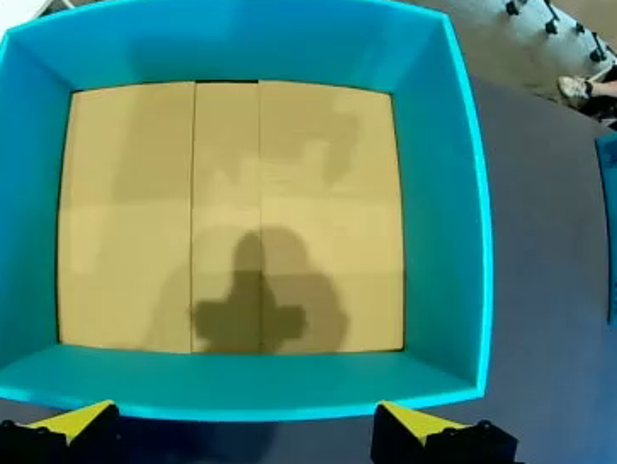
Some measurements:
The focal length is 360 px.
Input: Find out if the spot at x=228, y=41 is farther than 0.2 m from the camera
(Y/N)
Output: Y.
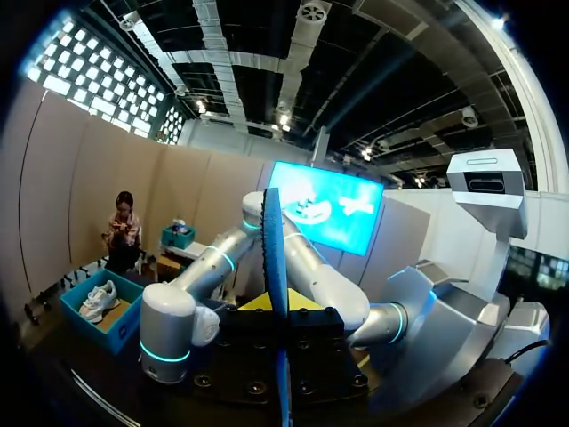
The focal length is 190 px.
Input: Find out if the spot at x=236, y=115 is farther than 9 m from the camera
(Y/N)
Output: N.
